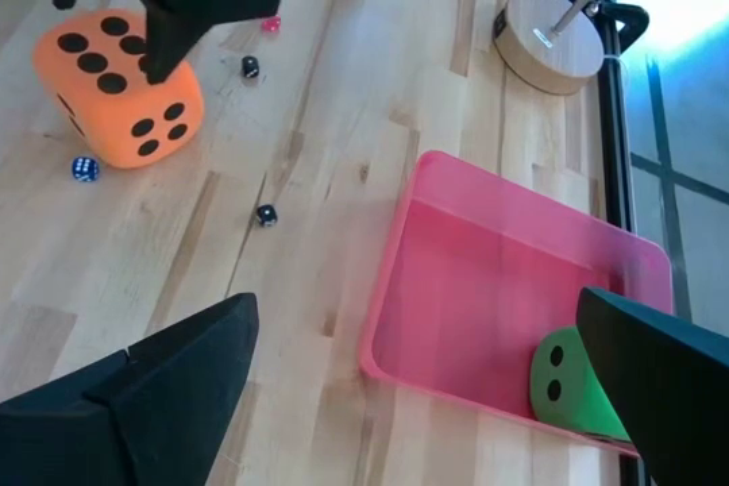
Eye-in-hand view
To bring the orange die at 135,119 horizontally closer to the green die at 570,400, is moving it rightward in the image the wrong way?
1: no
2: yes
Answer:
1: no
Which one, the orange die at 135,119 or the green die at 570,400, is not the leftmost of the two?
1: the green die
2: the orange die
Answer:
1: the green die
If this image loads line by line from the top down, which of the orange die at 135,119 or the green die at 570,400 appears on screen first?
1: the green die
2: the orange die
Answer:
2: the orange die
